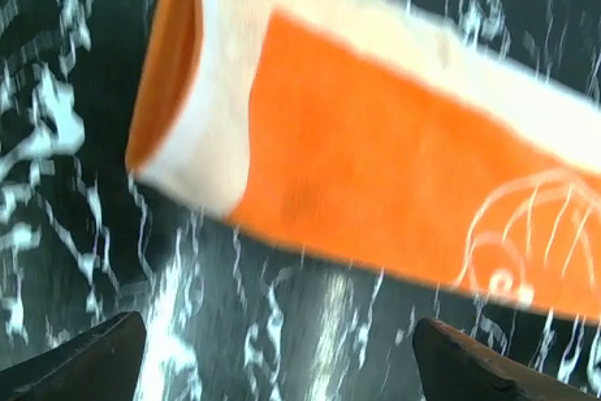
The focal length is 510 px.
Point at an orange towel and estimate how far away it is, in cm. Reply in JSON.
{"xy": [325, 117], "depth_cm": 30.2}
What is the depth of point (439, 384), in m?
0.132
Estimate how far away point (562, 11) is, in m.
0.400
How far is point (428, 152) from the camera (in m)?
0.338
